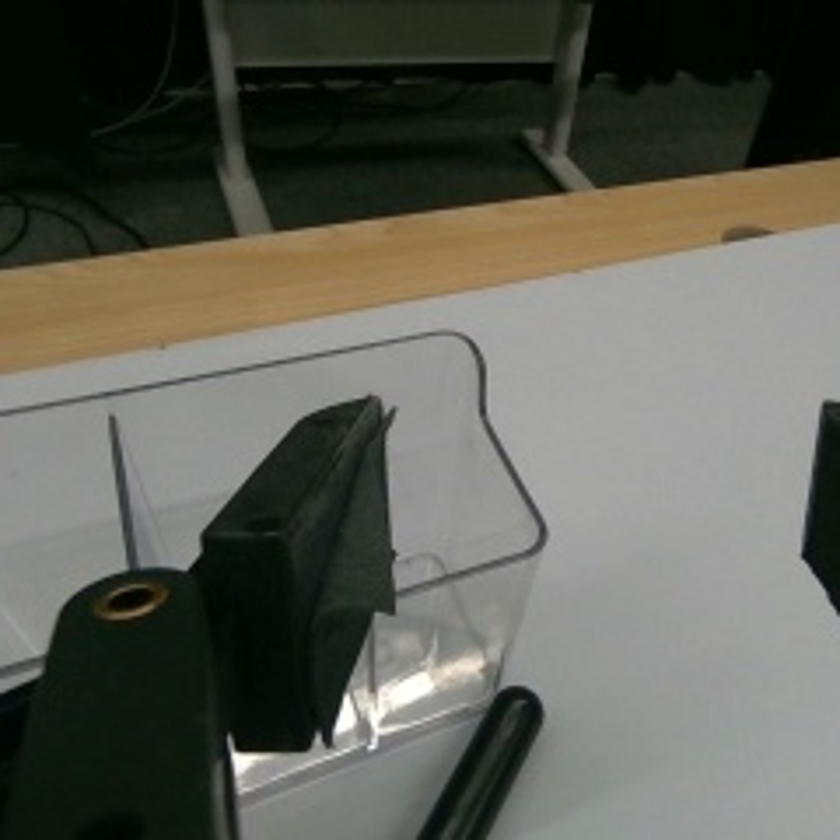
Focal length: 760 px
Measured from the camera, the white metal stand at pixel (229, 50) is 1373 mm away.
